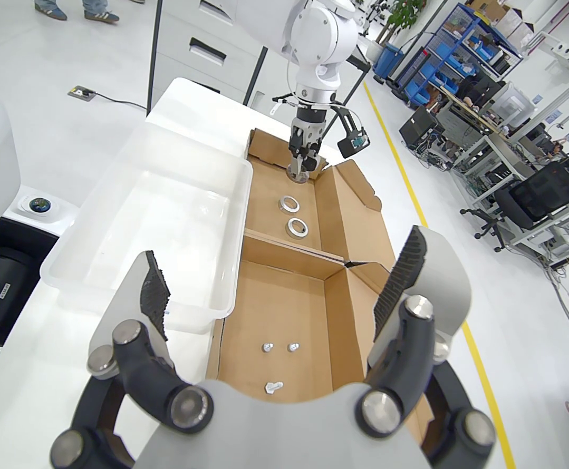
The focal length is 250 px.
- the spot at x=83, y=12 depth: 1.98 metres
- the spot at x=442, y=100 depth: 4.19 metres
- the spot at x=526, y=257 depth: 3.20 metres
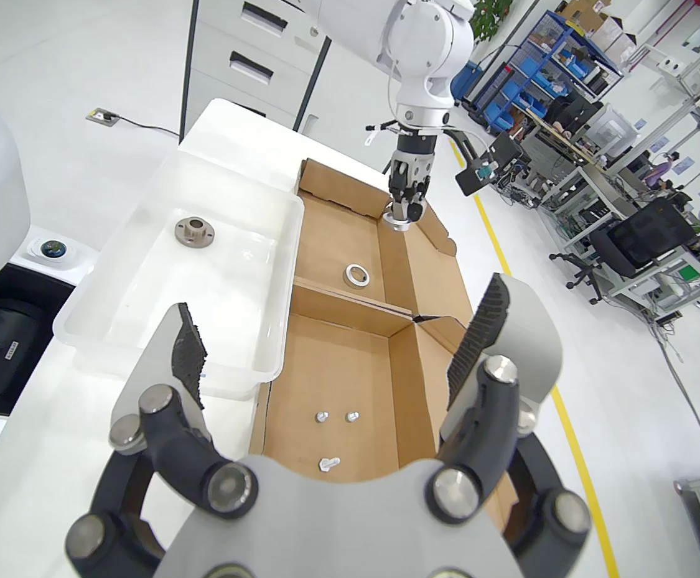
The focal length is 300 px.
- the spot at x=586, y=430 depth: 1.83 metres
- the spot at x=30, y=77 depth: 1.31 metres
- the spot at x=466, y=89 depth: 5.05 metres
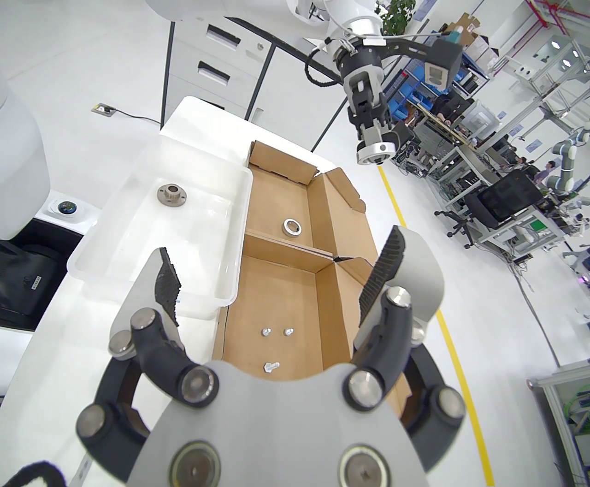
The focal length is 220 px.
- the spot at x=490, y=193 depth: 2.80 metres
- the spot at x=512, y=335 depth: 2.21 metres
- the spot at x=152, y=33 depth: 2.33 metres
